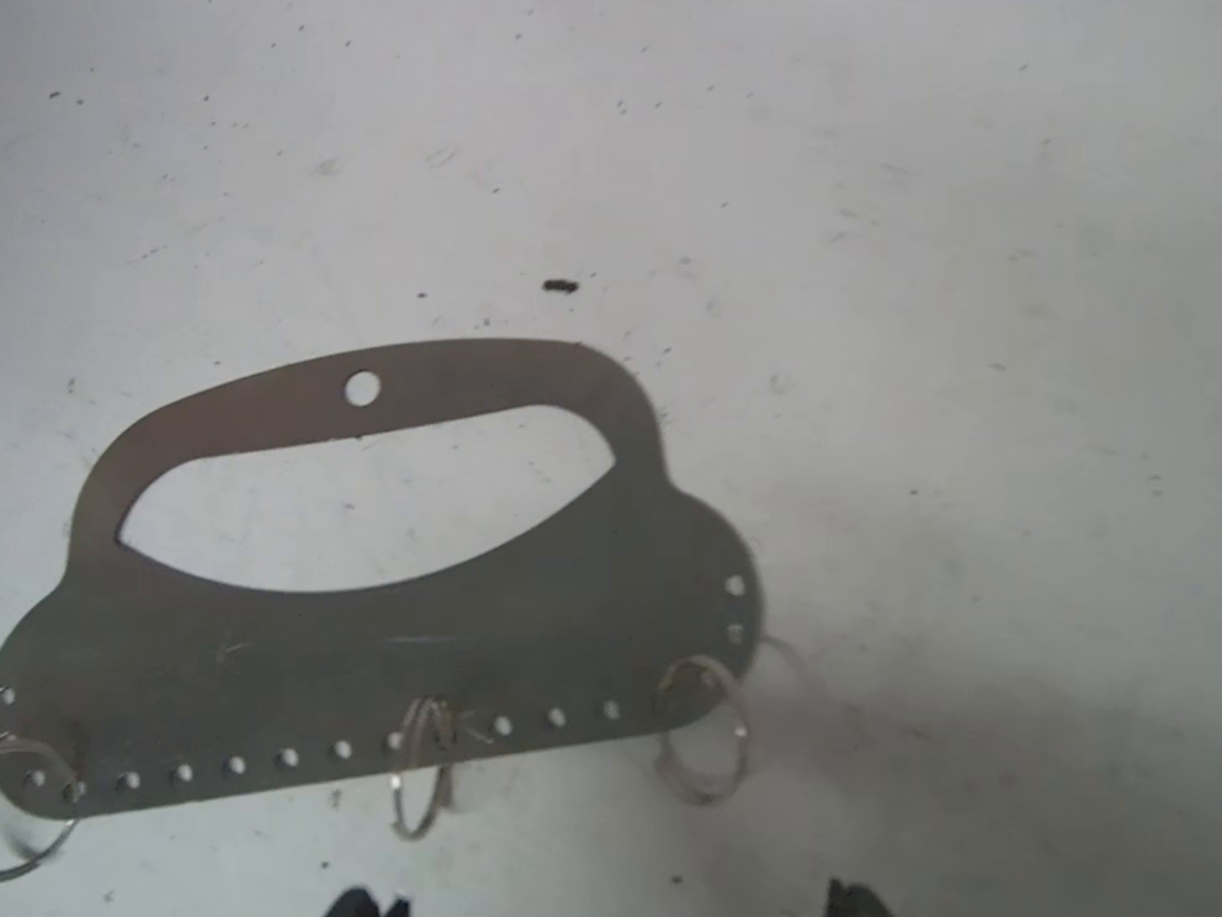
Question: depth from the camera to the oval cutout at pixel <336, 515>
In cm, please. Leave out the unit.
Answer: 17.2

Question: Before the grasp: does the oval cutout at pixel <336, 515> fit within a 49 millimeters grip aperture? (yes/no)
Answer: yes

